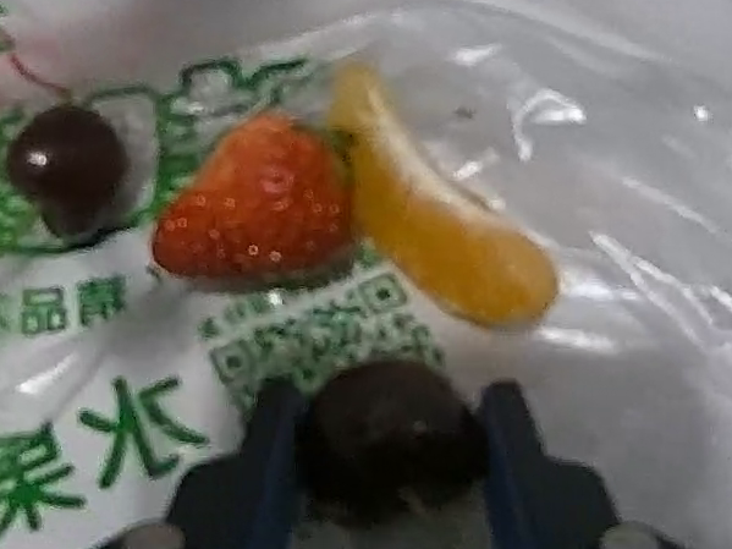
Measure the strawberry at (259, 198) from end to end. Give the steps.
Real size ≈ 3.5 cm
Opposite edges: (164, 208), (353, 189)
Size in pixels = √((353 − 164)² + (208 − 189)²) = 190 px
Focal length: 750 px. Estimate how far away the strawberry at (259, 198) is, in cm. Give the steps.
Distance = focal length × real size / size in pixels = 750 × 3.5 / 190 = 13.8 cm
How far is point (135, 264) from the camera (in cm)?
15.5
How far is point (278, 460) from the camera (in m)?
0.098
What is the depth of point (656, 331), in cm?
14.3
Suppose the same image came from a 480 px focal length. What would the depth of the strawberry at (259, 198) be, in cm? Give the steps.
Distance = focal length × real size / size in pixels = 480 × 3.5 / 190 = 8.8 cm
